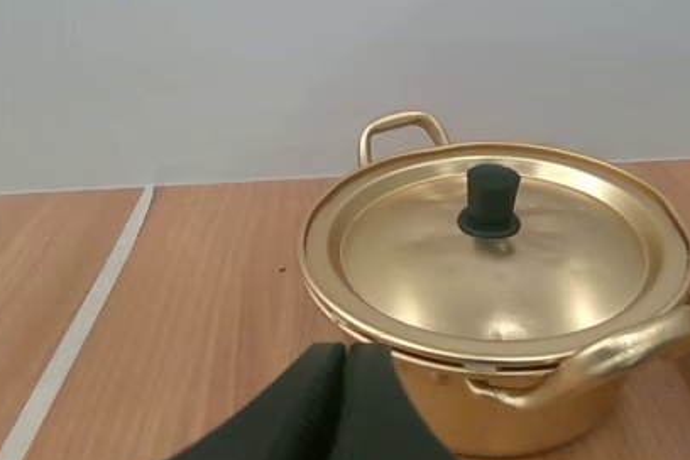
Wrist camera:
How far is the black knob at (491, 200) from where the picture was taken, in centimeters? Approx. 27.4cm
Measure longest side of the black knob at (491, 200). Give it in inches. Approx. 1.3in
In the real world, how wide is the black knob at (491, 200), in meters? Approx. 0.020m
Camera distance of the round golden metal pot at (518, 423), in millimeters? Approx. 251mm
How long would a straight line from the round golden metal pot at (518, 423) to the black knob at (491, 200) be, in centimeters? Approx. 8.9cm
